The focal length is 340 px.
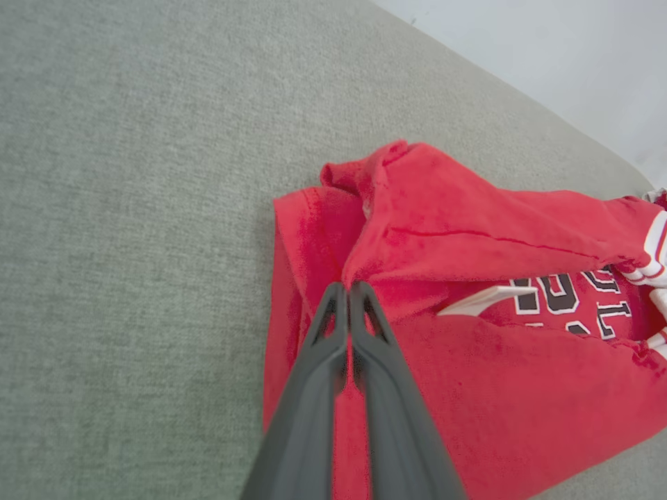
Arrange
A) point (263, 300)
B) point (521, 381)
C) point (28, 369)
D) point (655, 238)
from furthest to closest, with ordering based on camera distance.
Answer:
point (655, 238) → point (521, 381) → point (263, 300) → point (28, 369)

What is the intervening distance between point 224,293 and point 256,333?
18mm

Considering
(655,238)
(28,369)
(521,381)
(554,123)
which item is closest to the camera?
(28,369)

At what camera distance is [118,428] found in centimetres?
9.9

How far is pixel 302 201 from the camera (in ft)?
0.430

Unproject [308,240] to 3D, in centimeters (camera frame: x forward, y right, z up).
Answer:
(12.6, -0.9, 0.3)

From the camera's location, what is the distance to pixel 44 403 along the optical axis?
9.4 cm

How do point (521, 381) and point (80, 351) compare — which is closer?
point (80, 351)

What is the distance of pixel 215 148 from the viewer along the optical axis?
5.61 inches

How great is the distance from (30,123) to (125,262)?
0.194 ft

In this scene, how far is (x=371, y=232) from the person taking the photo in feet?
0.403

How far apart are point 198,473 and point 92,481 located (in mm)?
28

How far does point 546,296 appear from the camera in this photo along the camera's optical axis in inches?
7.87

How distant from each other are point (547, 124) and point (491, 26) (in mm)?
341

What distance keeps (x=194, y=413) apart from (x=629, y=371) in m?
0.254

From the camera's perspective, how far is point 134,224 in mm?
117

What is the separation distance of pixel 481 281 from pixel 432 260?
37mm

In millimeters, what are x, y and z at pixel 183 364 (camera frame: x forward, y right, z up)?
(111, -48, -37)

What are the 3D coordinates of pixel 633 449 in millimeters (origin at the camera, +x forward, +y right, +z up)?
(216, 196, -131)

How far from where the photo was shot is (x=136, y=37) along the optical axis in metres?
0.147

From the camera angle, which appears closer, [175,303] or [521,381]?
[175,303]

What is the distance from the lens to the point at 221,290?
123mm

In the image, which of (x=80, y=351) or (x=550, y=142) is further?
(x=550, y=142)
